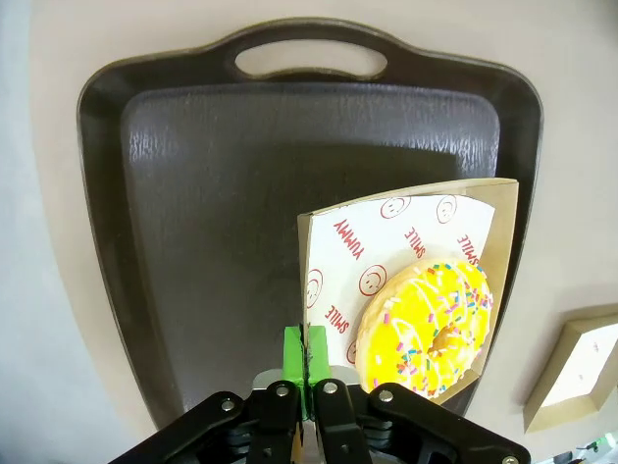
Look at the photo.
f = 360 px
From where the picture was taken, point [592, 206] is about 0.227 meters away.
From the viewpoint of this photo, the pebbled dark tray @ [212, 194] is 0.224 meters away.
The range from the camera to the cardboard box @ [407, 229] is 0.161 meters.
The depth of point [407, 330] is 0.160 meters.
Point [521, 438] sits 0.338 meters from the camera.
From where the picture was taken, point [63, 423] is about 1.413 meters away.
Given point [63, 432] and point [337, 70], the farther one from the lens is point [63, 432].
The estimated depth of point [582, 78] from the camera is 0.191 meters.
